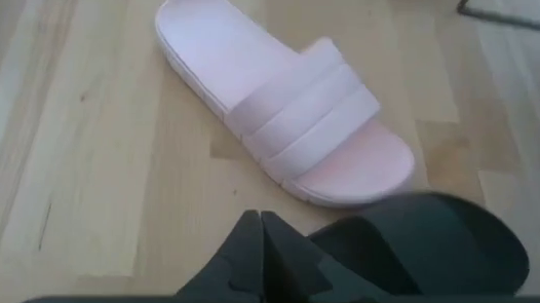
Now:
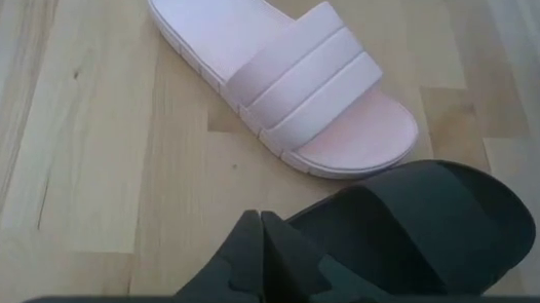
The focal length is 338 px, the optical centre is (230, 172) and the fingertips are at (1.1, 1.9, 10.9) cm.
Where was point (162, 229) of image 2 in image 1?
[162, 253]
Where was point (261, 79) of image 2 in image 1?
[264, 110]
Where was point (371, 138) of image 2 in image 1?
[368, 168]
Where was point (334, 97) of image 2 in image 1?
[333, 128]
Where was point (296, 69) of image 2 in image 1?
[298, 101]
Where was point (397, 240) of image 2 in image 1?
[393, 270]
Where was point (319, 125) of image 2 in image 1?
[319, 155]
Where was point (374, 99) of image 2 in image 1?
[372, 130]
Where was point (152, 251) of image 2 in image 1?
[152, 274]
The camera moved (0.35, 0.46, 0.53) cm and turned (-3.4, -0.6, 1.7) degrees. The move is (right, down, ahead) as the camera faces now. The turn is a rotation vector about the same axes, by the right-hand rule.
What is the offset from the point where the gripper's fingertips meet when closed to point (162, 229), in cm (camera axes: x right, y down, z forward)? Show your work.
Same point in image 1: (162, 253)
Lens distortion: small
Corrected for the turn = (162, 253) rotated by (3.4, 0.6, -1.7) degrees = (169, 234)
Parallax in x = 169 - 162 = 7 px, too small to triangulate
Depth by eye ≈ 23.3 cm
Right of the camera = (x - centre x) * depth / focal length = (162 - 230) * 23.3 / 338 = -4.7 cm
Down from the camera = (y - centre y) * depth / focal length = (229 - 172) * 23.3 / 338 = 3.9 cm
Offset = (right, down, depth) - fingertips = (-4.7, 3.9, 23.3) - (1.1, 1.9, 10.9) = (-5.8, 2.0, 12.4) cm
Between the fingers? no
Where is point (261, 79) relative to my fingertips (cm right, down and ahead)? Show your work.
Same point in image 1: (264, 110)
Lens distortion: small
Corrected for the turn = (264, 110) rotated by (3.4, 0.6, -1.7) degrees = (266, 88)
Parallax in y = 88 - 79 = 9 px, too small to triangulate
Depth by eye ≈ 22.3 cm
Right of the camera = (x - centre x) * depth / focal length = (261 - 230) * 22.3 / 338 = 2.0 cm
Down from the camera = (y - centre y) * depth / focal length = (79 - 172) * 22.3 / 338 = -6.1 cm
Offset = (right, down, depth) - fingertips = (2.0, -6.1, 22.3) - (1.1, 1.9, 10.9) = (0.9, -8.0, 11.4) cm
Between the fingers? no
